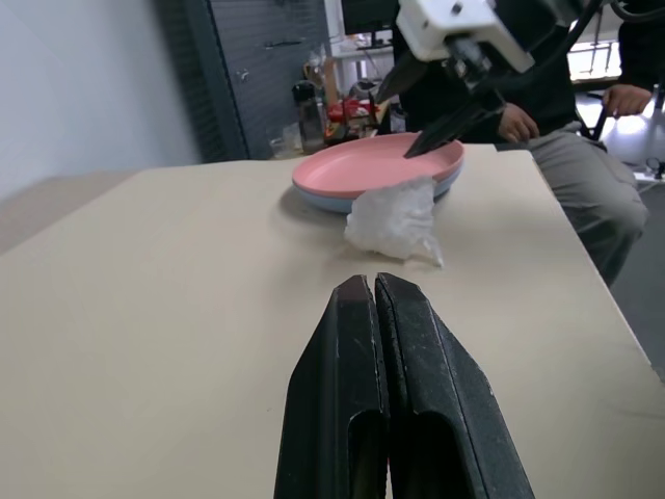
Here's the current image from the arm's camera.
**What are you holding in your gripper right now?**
Nothing; the gripper's jaws are closed and empty.

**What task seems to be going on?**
Probably clearing or wiping plates on a table

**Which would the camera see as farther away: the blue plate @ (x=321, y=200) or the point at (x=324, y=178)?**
The point at (x=324, y=178)

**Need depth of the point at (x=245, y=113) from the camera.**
Approx. 116.9 cm

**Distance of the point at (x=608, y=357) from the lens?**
Approx. 22.7 cm

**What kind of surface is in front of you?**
A pale cream tabletop

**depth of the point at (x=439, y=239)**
Approx. 35.9 cm

